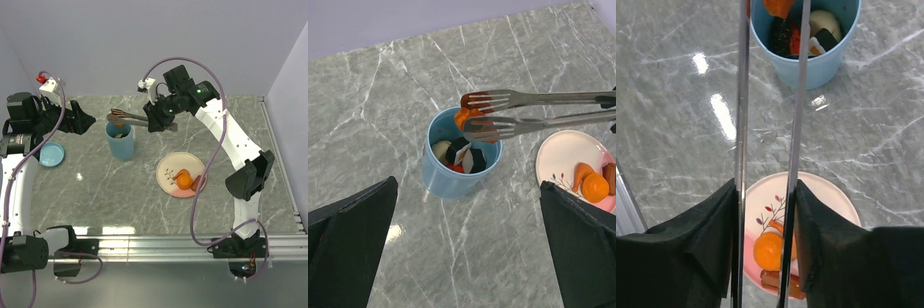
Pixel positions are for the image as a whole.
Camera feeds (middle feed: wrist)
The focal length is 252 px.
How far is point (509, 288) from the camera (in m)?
0.438
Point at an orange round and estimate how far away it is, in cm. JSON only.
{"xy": [594, 187], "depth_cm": 51.3}
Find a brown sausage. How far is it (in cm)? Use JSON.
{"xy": [611, 178], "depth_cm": 55.3}
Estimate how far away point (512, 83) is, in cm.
60.6
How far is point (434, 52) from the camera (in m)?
0.580
